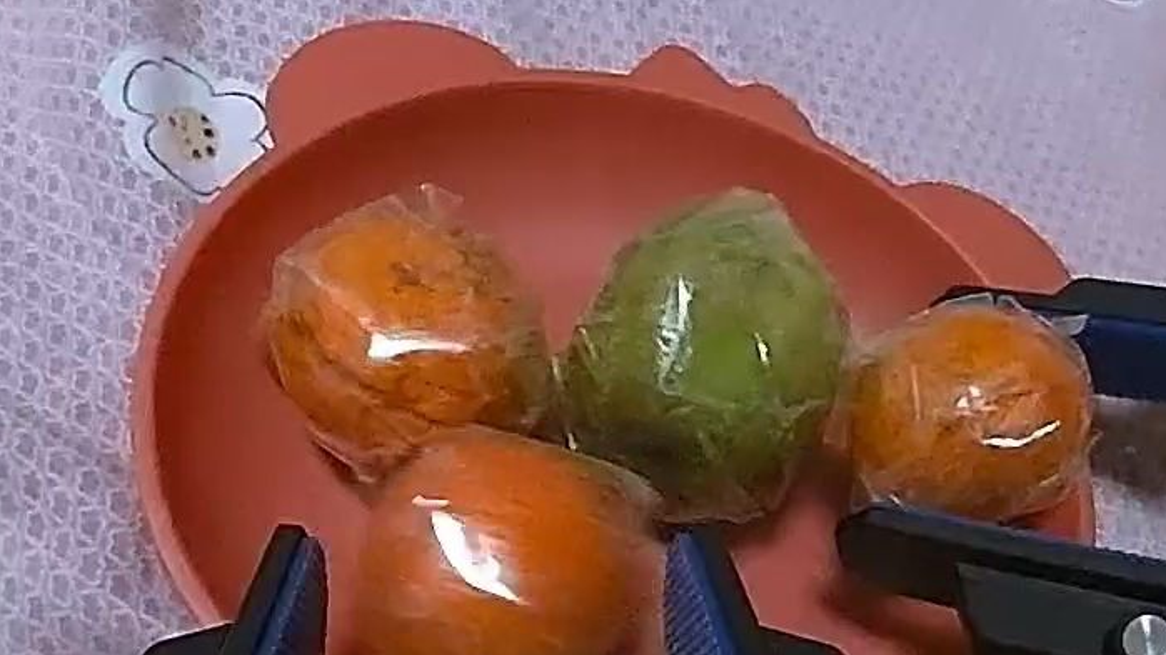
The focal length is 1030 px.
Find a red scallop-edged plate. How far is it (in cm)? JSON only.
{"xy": [561, 167], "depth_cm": 18.7}
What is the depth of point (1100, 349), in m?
0.144
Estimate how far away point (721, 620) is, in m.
0.098
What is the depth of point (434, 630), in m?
0.124
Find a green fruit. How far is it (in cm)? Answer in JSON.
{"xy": [709, 349], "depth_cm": 14.4}
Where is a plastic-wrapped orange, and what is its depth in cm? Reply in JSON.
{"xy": [506, 552], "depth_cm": 12.5}
